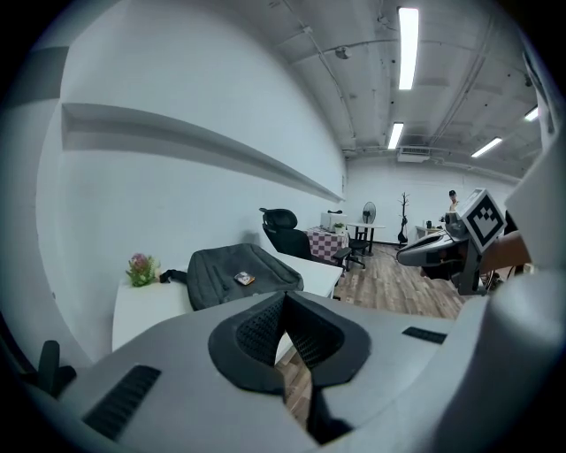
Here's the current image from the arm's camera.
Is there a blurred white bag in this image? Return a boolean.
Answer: false
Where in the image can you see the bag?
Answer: (240, 276)
